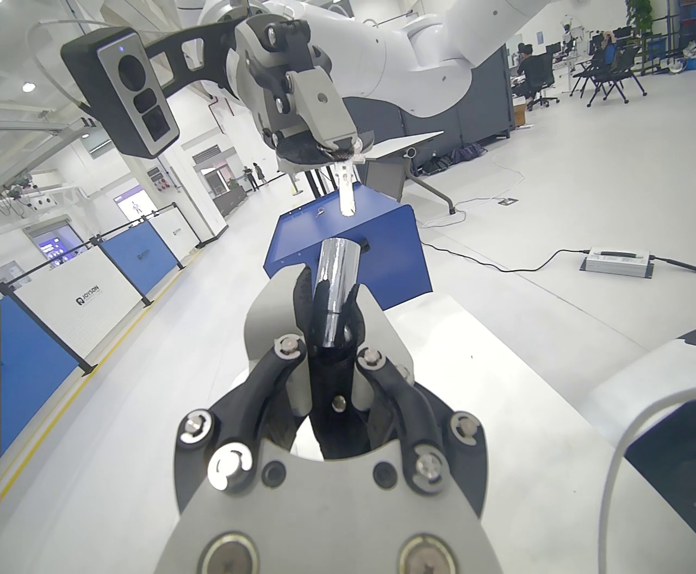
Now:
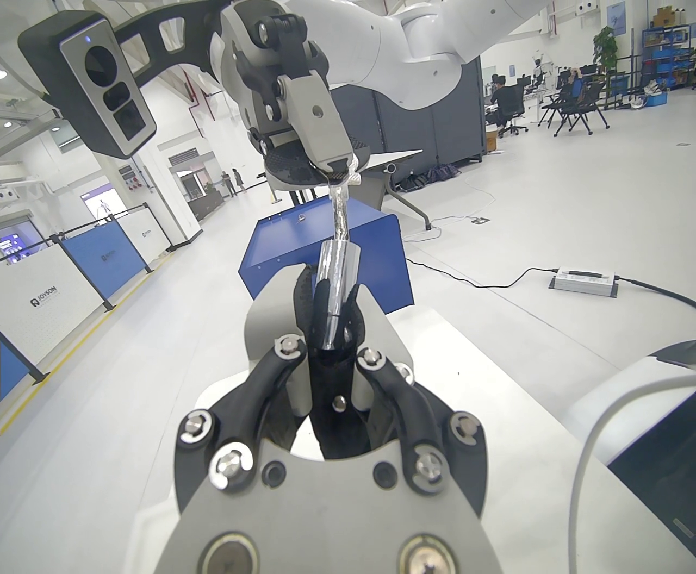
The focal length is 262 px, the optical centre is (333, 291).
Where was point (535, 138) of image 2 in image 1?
[567, 109]
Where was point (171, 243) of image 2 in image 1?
[199, 240]
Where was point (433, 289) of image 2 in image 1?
[456, 275]
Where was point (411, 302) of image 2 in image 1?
[429, 289]
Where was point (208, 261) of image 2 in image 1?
[235, 255]
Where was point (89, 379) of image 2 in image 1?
[134, 369]
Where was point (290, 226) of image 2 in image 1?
[310, 219]
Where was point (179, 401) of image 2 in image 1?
[215, 388]
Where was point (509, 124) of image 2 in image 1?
[538, 95]
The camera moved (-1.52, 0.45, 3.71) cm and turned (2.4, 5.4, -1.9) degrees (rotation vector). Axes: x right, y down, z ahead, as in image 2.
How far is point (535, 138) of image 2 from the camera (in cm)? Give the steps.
Same point in image 1: (567, 109)
Lens distortion: too large to triangulate
Depth by eye ≈ 447.7 cm
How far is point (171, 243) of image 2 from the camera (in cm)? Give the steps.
Same point in image 1: (199, 240)
Lens distortion: small
Corrected for the turn = (199, 240) rotated by (-2.4, -5.4, 1.9) degrees = (169, 244)
Disparity in x = 169 - 171 = -2 px, too small to triangulate
Depth by eye ≈ 569.4 cm
